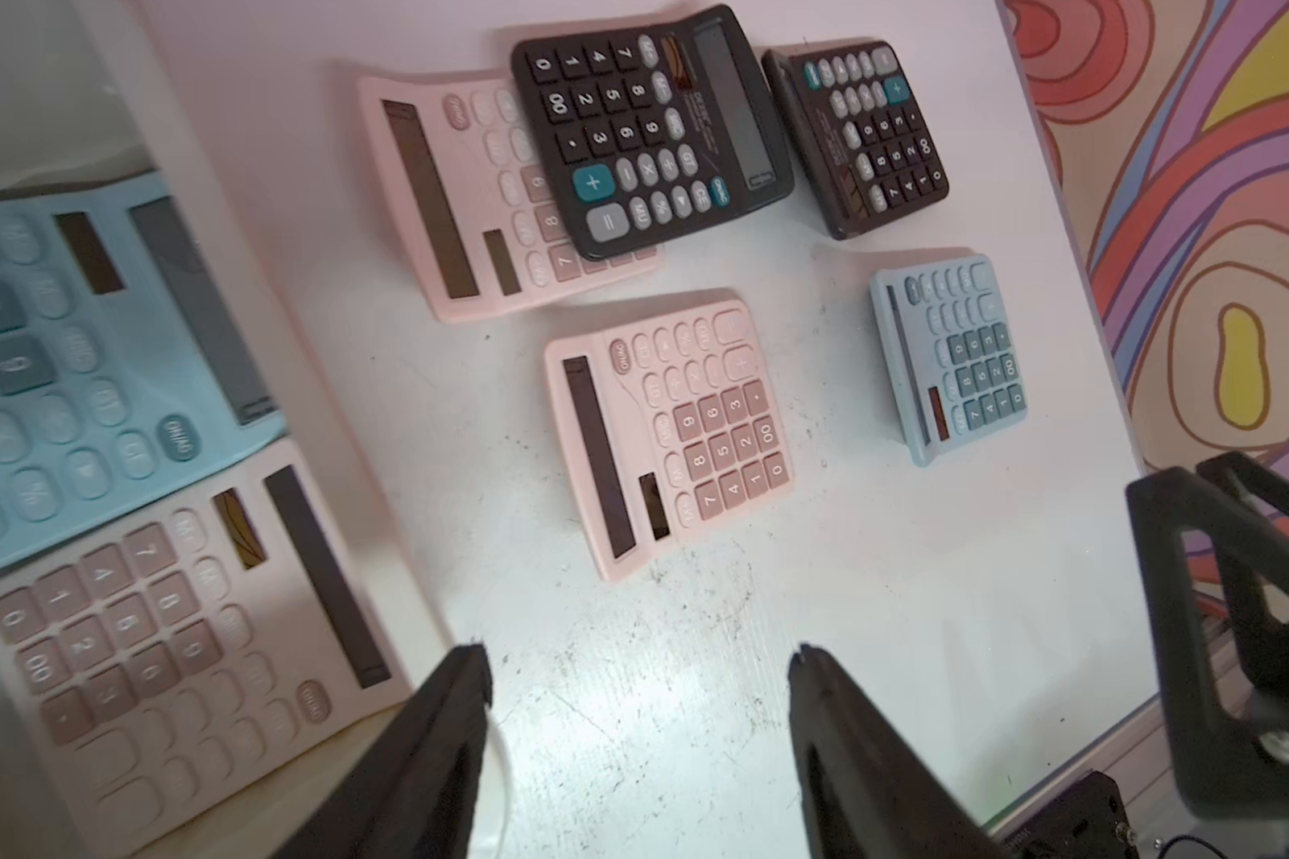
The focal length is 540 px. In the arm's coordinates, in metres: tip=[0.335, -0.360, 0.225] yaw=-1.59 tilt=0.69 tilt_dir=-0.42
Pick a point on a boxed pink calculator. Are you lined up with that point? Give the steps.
Boxed pink calculator: pixel (177, 634)
Where the gripper would land if it went straight down: (516, 535)
Error right in the picture ~ -0.140 m
Error up in the picture ~ -0.030 m
Picture right, in the arm's axes = (cos(yaw), sin(yaw)) = (cos(-1.59), sin(-1.59)) = (-0.019, -1.000)
Picture up, in the arm's axes = (-sin(yaw), cos(yaw)) = (1.000, -0.019)
Move = error right * picture right + error up * picture up = -0.140 * (-0.019, -1.000) + (-0.030) * (1.000, -0.019) = (-0.027, 0.141) m
Goal = tip + move = (0.335, -0.360) + (-0.027, 0.141) = (0.308, -0.219) m
Length of the move = sqrt((-0.027)**2 + 0.141**2) = 0.144 m
Lined up (within 0.02 m)? 0.144 >= 0.02, so no
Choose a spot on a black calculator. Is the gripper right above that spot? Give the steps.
Black calculator: pixel (652, 128)
Where the gripper would land if it went straight down: (516, 535)
Error right in the picture ~ 0.068 m
Error up in the picture ~ 0.216 m
Picture right, in the arm's axes = (cos(yaw), sin(yaw)) = (cos(-1.59), sin(-1.59)) = (-0.019, -1.000)
Picture up, in the arm's axes = (-sin(yaw), cos(yaw)) = (1.000, -0.019)
Move = error right * picture right + error up * picture up = 0.068 * (-0.019, -1.000) + 0.216 * (1.000, -0.019) = (0.215, -0.072) m
Goal = tip + move = (0.335, -0.360) + (0.215, -0.072) = (0.550, -0.432) m
Length of the move = sqrt(0.215**2 + (-0.072)**2) = 0.227 m
Lined up (within 0.02 m)? 0.227 >= 0.02, so no
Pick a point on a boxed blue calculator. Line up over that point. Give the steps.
Boxed blue calculator: pixel (25, 384)
Where the gripper would land if it went straight down: (516, 535)
Error right in the picture ~ -0.180 m
Error up in the picture ~ 0.063 m
Picture right, in the arm's axes = (cos(yaw), sin(yaw)) = (cos(-1.59), sin(-1.59)) = (-0.019, -1.000)
Picture up, in the arm's axes = (-sin(yaw), cos(yaw)) = (1.000, -0.019)
Move = error right * picture right + error up * picture up = -0.180 * (-0.019, -1.000) + 0.063 * (1.000, -0.019) = (0.066, 0.179) m
Goal = tip + move = (0.335, -0.360) + (0.066, 0.179) = (0.401, -0.181) m
Length of the move = sqrt(0.066**2 + 0.179**2) = 0.191 m
Lined up to begin with (within 0.02 m)? 0.191 >= 0.02, so no
